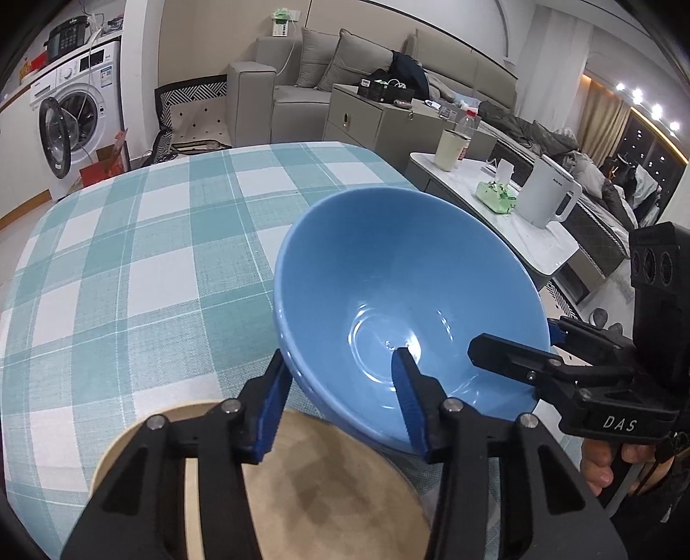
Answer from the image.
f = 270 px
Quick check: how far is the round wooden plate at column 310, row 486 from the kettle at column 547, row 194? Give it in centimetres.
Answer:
93.0 centimetres
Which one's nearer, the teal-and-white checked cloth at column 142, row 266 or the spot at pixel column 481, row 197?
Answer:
The teal-and-white checked cloth at column 142, row 266
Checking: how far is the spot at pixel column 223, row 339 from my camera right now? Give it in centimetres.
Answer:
19.5 centimetres
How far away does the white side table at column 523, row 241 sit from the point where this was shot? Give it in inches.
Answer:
23.6 inches
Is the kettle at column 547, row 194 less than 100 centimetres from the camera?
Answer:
Yes
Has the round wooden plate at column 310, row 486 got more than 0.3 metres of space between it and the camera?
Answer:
No
